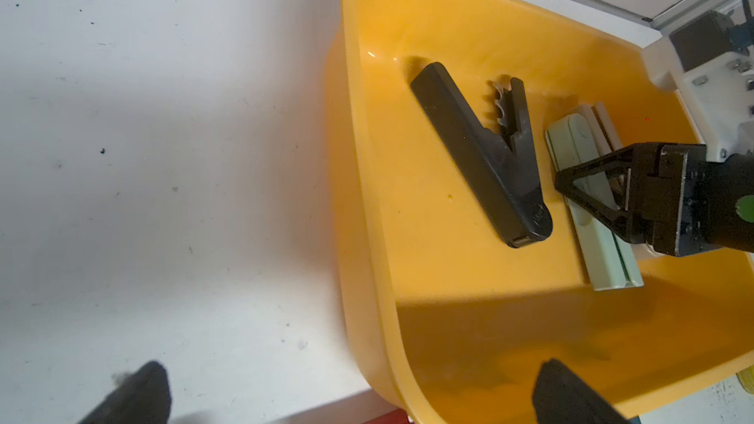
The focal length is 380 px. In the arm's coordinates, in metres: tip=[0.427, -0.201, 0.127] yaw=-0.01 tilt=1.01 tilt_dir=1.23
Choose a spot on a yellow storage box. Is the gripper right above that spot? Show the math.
Yellow storage box: pixel (351, 127)
Spot straight below the gripper: (247, 370)
Gap right in the picture ≈ 0.020 m
Gap up in the picture ≈ 0.095 m
Picture right, in the arm's axes = (cos(yaw), sin(yaw)) = (cos(-0.01), sin(-0.01)) = (1.000, -0.010)
Picture up, in the arm's axes = (-sin(yaw), cos(yaw)) = (0.010, 1.000)
Move = gap right × picture right + gap up × picture up = 0.020 × (1.000, -0.010) + 0.095 × (0.010, 1.000) = (0.021, 0.095) m
Target = tip + move = (0.427, -0.201) + (0.021, 0.095) = (0.448, -0.106) m
Distance to move = √(0.021² + 0.095²) = 0.097 m
Lined up (within 0.02 m)? 0.097 ≥ 0.02, so no
